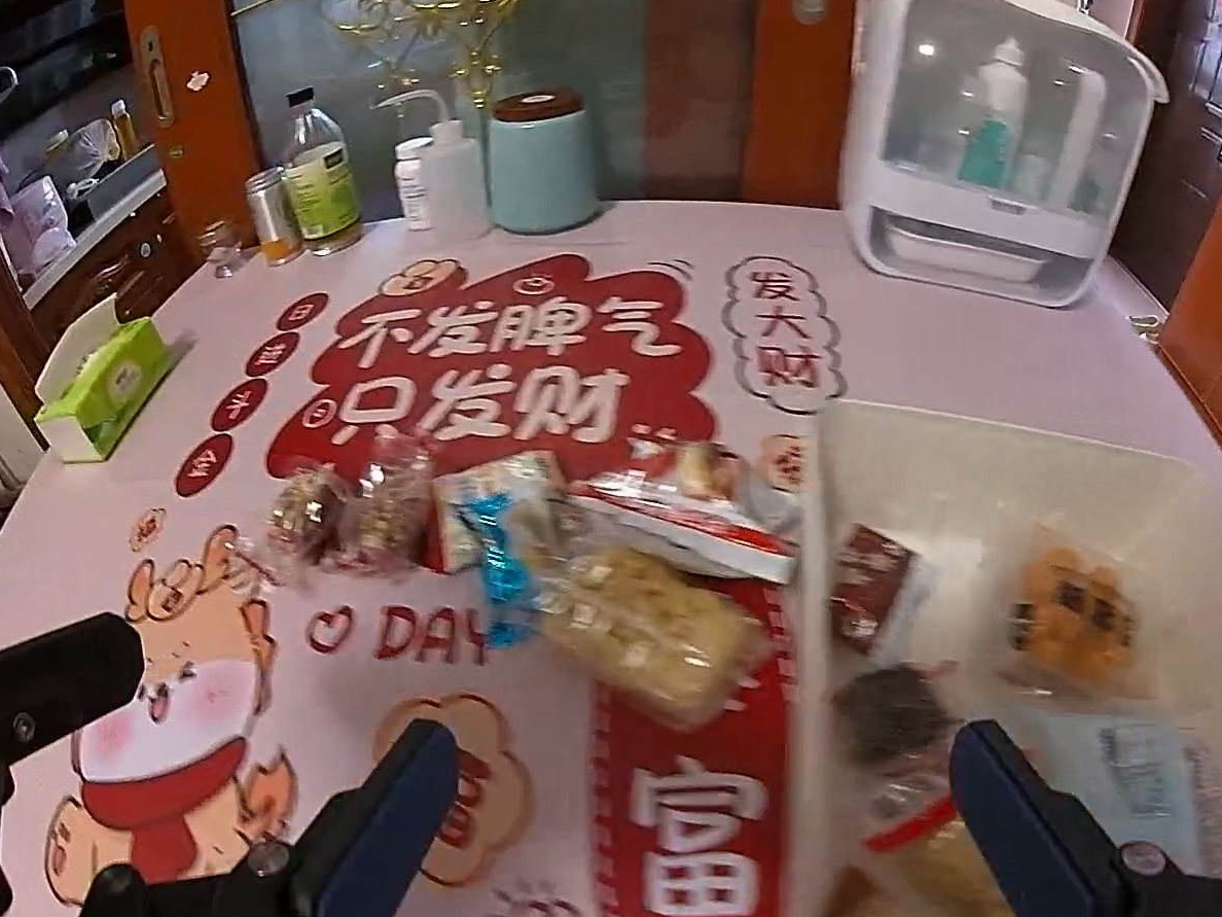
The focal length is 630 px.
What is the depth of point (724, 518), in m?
0.259
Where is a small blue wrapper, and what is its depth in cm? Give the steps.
Position in the image: (509, 587)
Edge pixels: (483, 497), (518, 642)
Size in the image = sqrt((518 - 483)**2 + (642 - 497)**2) = 149 px
Actual size ~ 7.4 cm
Depth = focal length * actual size / size in the image = 630 * 7.4 / 149 = 31.3 cm
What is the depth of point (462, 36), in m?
0.456
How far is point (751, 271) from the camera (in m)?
0.512
